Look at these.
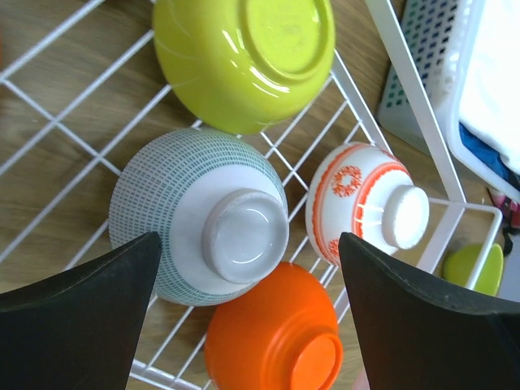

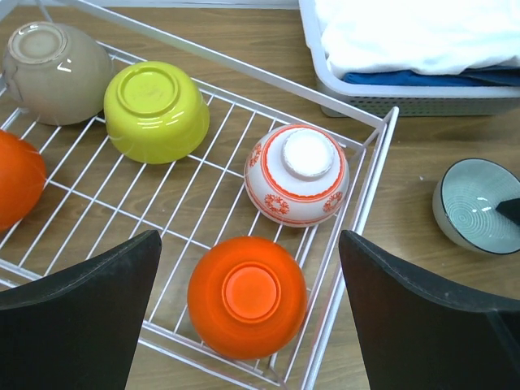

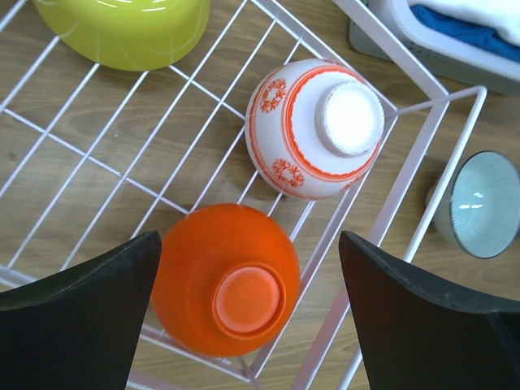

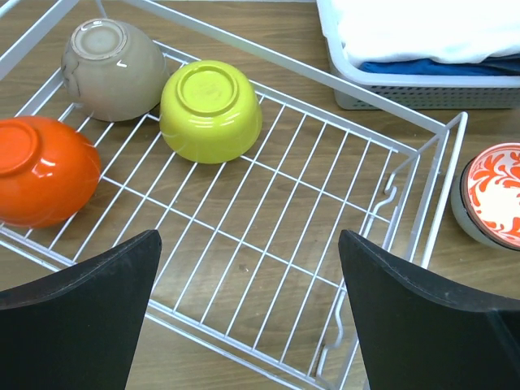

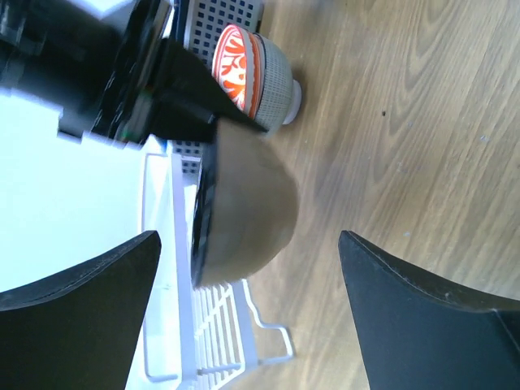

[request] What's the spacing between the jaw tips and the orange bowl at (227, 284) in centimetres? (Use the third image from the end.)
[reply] 5
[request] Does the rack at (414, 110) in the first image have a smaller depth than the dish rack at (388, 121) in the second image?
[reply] Yep.
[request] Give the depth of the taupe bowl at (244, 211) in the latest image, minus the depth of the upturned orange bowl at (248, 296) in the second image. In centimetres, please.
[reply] -8
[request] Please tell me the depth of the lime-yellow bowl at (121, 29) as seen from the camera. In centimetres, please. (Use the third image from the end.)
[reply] 18
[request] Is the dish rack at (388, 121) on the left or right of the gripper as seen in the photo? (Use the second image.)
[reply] right
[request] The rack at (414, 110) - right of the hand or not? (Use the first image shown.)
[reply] Yep.
